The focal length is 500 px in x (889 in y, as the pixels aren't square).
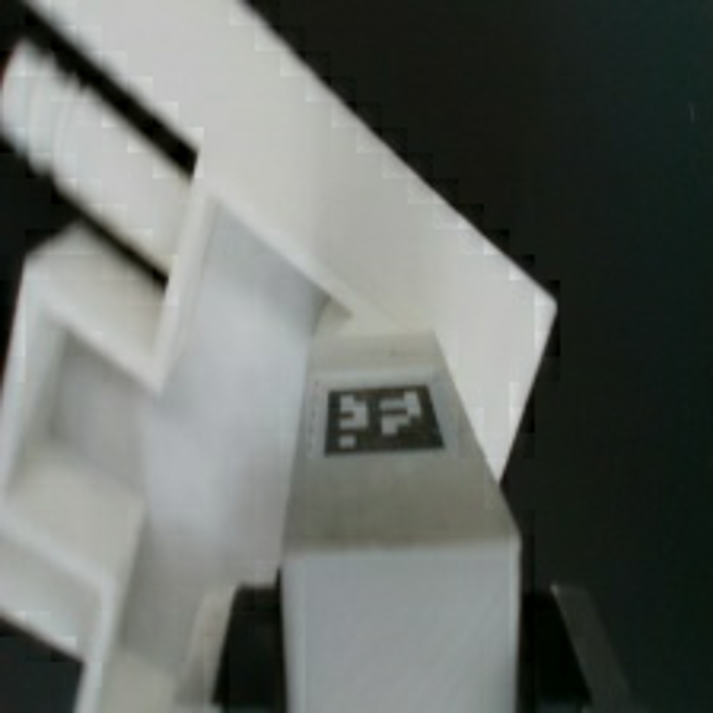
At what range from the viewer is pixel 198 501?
0.527 feet

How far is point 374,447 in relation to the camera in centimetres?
8.1

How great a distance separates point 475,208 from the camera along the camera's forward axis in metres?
0.156

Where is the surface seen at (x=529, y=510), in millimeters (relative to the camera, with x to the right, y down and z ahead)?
(59, 31, 175)

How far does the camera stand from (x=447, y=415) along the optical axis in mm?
87

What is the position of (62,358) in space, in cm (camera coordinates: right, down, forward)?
(-8.8, 0.1, 14.9)

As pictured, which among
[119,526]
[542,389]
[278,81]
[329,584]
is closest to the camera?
[329,584]

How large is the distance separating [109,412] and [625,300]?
16.5 centimetres

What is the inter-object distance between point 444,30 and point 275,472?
0.092m

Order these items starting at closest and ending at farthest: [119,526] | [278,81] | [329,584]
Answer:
[329,584], [278,81], [119,526]

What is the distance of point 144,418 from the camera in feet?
0.506

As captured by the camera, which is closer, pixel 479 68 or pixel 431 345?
pixel 431 345

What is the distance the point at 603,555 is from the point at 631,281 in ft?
0.186

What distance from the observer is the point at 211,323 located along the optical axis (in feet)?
0.497

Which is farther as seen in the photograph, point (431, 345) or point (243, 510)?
point (243, 510)

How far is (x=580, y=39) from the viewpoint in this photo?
150 millimetres

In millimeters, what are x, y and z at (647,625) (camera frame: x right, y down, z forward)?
(107, 58, 188)

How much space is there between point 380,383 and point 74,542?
3.63 inches

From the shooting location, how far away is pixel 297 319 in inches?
6.05

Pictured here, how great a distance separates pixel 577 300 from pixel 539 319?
4.0cm

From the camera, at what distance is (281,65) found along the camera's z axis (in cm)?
11.6

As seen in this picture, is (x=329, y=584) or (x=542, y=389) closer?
(x=329, y=584)

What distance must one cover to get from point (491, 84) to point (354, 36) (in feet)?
0.136
